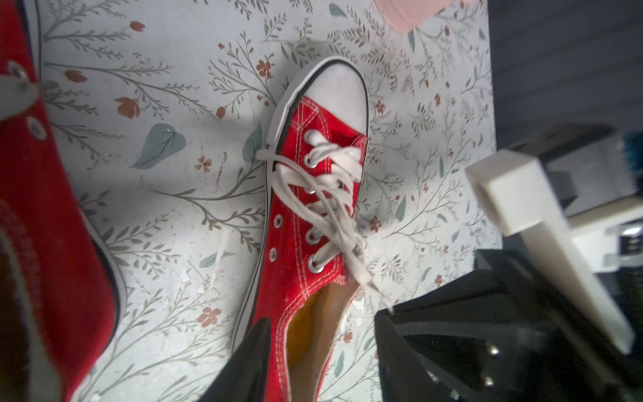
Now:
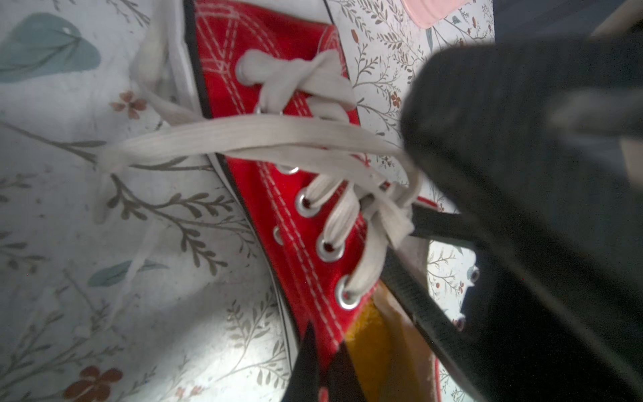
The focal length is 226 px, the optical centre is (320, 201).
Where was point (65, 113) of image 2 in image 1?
[175, 177]
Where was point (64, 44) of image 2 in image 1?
[169, 138]
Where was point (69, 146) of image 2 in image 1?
[180, 195]
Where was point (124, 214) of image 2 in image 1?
[210, 228]
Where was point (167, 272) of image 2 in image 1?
[235, 257]
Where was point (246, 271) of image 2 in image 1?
hidden
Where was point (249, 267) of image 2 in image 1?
hidden
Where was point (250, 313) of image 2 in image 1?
hidden
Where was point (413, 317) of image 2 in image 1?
moved
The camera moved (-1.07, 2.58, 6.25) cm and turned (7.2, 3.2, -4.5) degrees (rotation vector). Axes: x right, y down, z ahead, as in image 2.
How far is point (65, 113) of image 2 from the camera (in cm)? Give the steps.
In image 1: (175, 177)
Lens distortion: small
Without the rotation = (175, 177) rotated by (-7.2, -3.2, 4.5) degrees = (159, 193)
Disparity in x = 159 - 65 = 94 px
Pixels from centre = 159 - 320 = -161 px
Depth = (focal length * move right - pixels from centre * move ahead) / disparity = (226 * (-1.07) - (-161) * 6.25) / 94 = (-241.82 - (-1006.25)) / 94 = 764.43 / 94 = 8.1 cm
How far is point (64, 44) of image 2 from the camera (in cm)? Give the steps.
In image 1: (169, 138)
Lens distortion: small, but non-square pixels can throw off triangulation
Depth ≈ 8.2 cm
